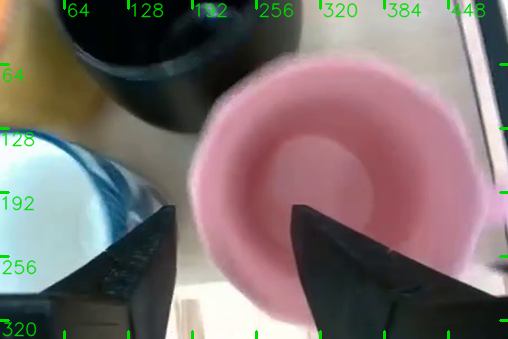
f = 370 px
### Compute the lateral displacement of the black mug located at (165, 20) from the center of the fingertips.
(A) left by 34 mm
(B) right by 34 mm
A

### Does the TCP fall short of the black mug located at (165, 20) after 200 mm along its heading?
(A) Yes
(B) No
B

